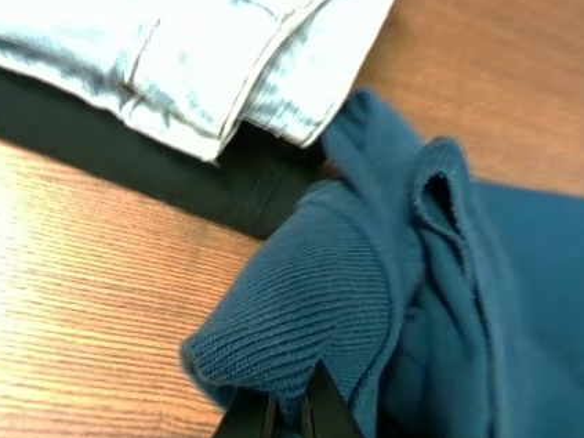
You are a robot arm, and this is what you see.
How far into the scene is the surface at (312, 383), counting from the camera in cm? 7.8 centimeters or so.
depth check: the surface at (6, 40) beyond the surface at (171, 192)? No
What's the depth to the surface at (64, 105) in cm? Somewhere near 19.4 centimeters.
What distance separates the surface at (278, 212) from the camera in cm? Close to 21.3 centimeters.
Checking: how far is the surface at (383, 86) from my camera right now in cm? Its depth is about 27.5 centimeters.
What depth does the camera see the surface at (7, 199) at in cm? 20.0 centimeters from the camera.
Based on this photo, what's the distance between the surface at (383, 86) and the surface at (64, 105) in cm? Around 17.8 centimeters, point to point.
